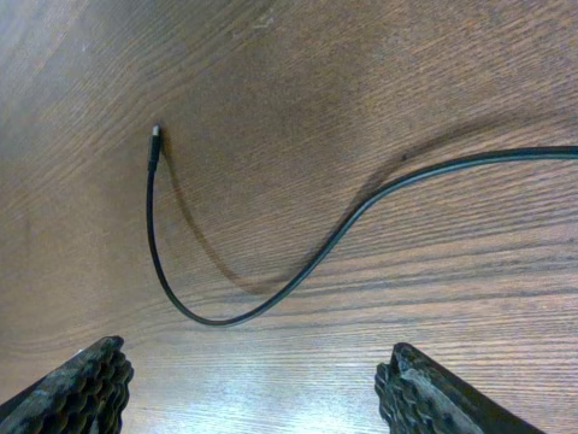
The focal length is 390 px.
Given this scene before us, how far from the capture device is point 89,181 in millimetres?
340

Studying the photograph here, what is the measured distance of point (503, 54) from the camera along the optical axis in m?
0.158

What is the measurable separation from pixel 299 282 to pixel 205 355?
121 millimetres

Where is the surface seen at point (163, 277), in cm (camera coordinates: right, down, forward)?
(-9.9, 4.8, 29.9)

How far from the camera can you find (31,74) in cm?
35.9

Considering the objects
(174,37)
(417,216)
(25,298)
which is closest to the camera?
(417,216)

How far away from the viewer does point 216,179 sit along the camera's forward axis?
255 millimetres

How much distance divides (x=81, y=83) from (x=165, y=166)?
12.1 centimetres

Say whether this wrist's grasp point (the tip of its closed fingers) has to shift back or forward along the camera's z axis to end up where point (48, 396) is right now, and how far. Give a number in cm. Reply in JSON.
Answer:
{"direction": "back", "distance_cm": 3.3}

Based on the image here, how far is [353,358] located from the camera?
226mm

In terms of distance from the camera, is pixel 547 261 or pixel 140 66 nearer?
pixel 547 261

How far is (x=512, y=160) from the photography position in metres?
0.164

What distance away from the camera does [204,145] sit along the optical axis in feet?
0.835

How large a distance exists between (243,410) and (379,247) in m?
0.173

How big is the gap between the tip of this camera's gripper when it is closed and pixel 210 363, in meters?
0.225

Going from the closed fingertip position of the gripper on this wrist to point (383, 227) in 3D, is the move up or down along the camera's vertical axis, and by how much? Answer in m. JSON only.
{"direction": "up", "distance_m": 0.029}

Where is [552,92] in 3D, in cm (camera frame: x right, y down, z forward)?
(9.8, -4.7, 15.3)

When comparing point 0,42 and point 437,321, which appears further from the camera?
point 0,42

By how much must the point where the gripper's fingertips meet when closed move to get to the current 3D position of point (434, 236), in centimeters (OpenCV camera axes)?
(7.5, -2.5, 9.3)

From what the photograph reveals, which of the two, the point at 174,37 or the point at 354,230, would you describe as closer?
the point at 354,230

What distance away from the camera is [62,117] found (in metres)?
0.345

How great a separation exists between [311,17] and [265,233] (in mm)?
122

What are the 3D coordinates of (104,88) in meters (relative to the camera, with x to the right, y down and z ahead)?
(-0.148, -0.103, 0.301)

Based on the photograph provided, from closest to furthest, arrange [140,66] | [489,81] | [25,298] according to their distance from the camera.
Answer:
[489,81] < [140,66] < [25,298]

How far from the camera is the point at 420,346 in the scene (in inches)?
7.95

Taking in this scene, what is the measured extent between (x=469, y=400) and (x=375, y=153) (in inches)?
5.59

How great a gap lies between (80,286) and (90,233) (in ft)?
0.239
